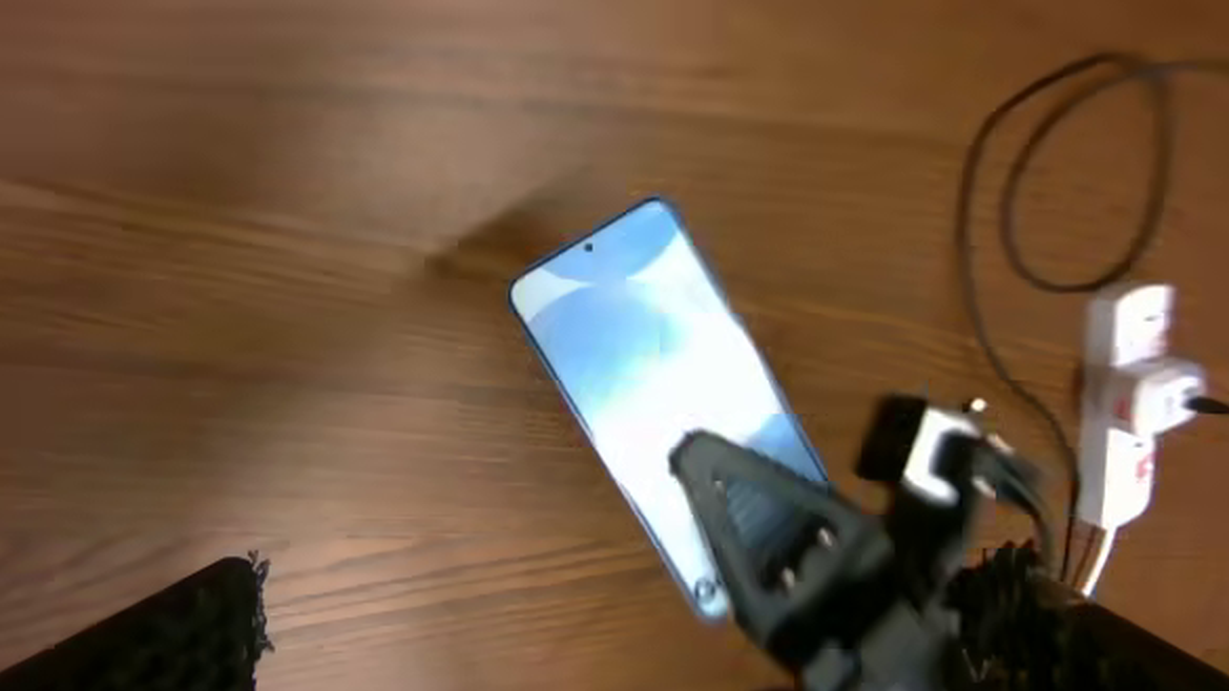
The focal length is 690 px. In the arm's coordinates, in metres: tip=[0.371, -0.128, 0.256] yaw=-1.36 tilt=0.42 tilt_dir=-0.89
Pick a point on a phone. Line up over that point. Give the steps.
Phone: pixel (637, 332)
Spot straight below the gripper: (389, 284)
Error right in the picture ≈ 0.079 m
Error up in the picture ≈ -0.003 m
Picture right, in the arm's axes = (cos(yaw), sin(yaw)) = (cos(-1.36), sin(-1.36)) = (0.209, -0.978)
Picture up, in the arm's axes = (-sin(yaw), cos(yaw)) = (0.978, 0.209)
Move = error right · picture right + error up · picture up = 0.079 · (0.209, -0.978) + (-0.003) · (0.978, 0.209) = (0.014, -0.078) m
Goal = tip + move = (0.371, -0.128) + (0.014, -0.078) = (0.385, -0.206) m
Length of the move = √(0.014² + (-0.078)²) = 0.079 m
Lined up to begin with (within 0.02 m)? 0.079 ≥ 0.02, so no
